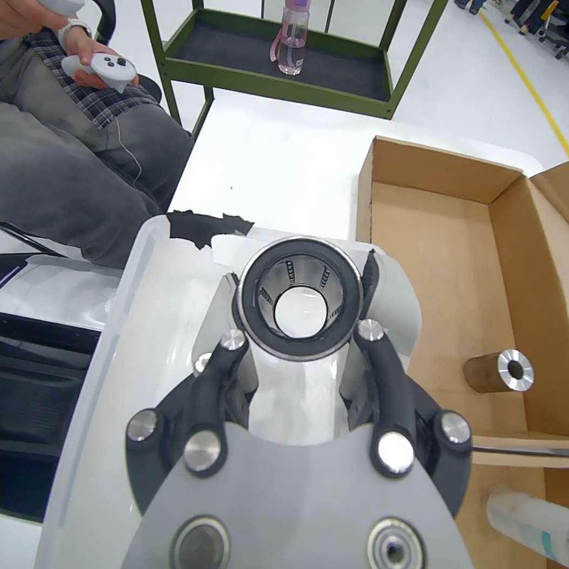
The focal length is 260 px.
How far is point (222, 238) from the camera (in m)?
0.214
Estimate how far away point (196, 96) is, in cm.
126.0
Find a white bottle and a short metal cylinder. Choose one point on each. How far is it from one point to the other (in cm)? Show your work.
White bottle: pixel (546, 530), depth ≈ 16.2 cm
Short metal cylinder: pixel (500, 371), depth ≈ 22.8 cm
Offset in the image plane ≈ 10.0 cm
Depth offset = 22.8 - 16.2 = 6.6 cm
Total distance = √(offset in the image plane² + depth offset²) = √(10.0² + 6.6²) = 12.0 cm
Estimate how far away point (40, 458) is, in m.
0.432
